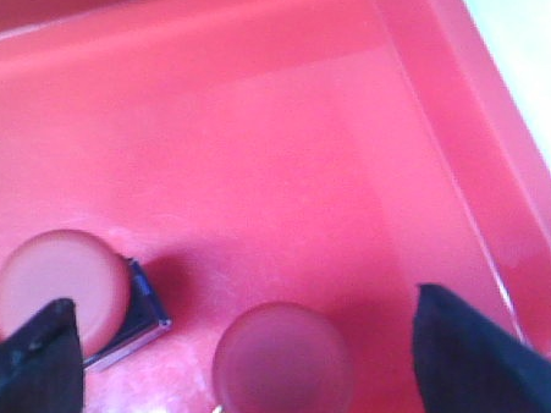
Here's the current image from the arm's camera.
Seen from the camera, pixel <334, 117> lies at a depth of 27 centimeters.
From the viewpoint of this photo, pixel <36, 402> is 9 centimeters away.
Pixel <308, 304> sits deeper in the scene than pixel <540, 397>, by 17 centimeters.
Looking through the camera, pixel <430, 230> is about 25 centimeters away.
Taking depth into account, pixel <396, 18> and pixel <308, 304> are 13 centimeters apart.
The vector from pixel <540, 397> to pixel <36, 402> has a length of 7 centimeters.
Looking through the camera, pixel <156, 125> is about 26 centimeters away.
